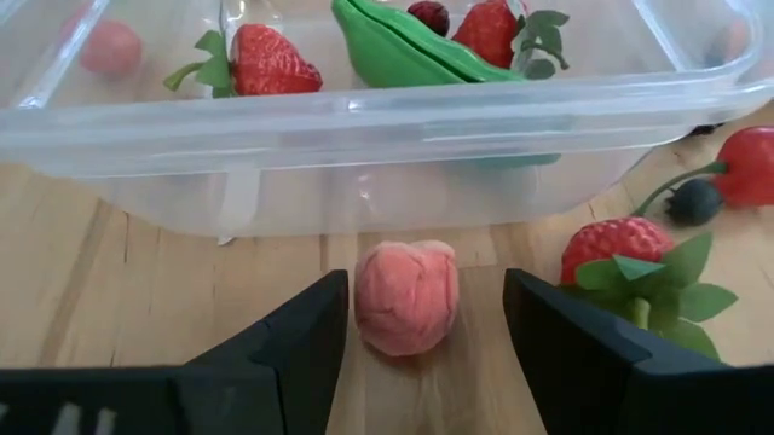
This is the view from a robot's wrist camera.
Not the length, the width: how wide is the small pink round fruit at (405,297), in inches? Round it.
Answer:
I'd estimate 1in.
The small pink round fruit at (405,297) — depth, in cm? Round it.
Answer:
9cm, roughly.
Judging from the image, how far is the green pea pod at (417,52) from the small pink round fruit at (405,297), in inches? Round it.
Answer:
My estimate is 3in.
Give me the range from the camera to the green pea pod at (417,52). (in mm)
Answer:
129mm or so.
